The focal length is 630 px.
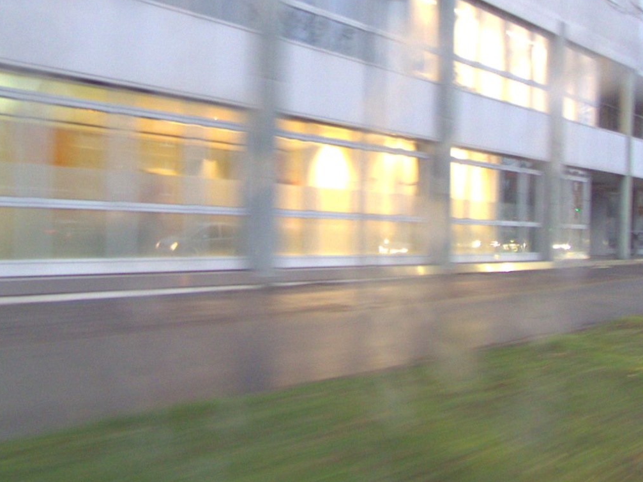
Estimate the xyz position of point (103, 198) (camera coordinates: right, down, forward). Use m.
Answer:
(-3.32, -0.63, 9.44)

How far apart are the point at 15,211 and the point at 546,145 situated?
47.9 ft

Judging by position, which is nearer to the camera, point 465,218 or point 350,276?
point 350,276

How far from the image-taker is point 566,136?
1860 cm

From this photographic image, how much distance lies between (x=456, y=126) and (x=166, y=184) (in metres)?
7.55

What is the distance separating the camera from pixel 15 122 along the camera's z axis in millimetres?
13355

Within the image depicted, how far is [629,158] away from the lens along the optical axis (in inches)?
878

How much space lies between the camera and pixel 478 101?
16.0m

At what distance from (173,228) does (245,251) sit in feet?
4.76

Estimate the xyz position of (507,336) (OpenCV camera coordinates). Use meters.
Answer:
(2.06, 1.02, 7.23)

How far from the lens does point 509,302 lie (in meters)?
10.2

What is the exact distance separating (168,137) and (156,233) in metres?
6.61

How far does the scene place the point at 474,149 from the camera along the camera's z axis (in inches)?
633

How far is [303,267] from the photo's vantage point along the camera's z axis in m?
12.3

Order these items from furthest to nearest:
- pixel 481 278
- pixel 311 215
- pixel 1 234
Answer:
1. pixel 481 278
2. pixel 311 215
3. pixel 1 234

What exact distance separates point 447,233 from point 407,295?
4.68 m

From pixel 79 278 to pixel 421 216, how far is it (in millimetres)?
8335

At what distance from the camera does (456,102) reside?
15.0m

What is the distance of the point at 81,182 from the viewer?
9.13 m

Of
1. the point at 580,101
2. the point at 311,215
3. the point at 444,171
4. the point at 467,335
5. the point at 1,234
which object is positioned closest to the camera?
the point at 467,335

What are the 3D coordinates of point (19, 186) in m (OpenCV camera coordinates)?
(-4.19, -0.73, 8.51)

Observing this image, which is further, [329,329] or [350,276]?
[350,276]

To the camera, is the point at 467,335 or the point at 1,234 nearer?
the point at 467,335
